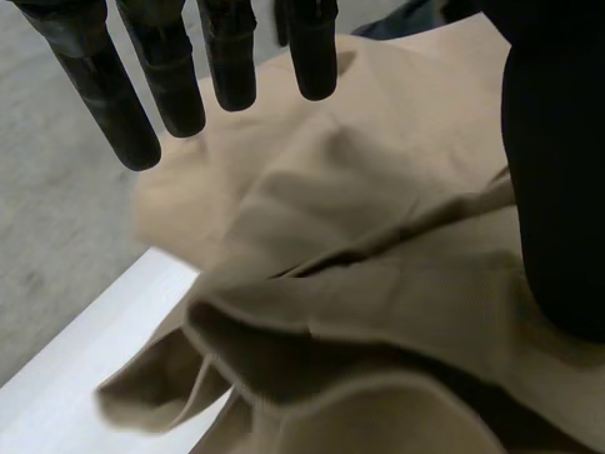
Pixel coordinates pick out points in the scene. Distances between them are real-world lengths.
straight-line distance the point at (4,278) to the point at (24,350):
95 mm
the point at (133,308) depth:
532 mm
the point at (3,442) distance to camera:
425 mm
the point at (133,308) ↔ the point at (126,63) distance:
448 mm
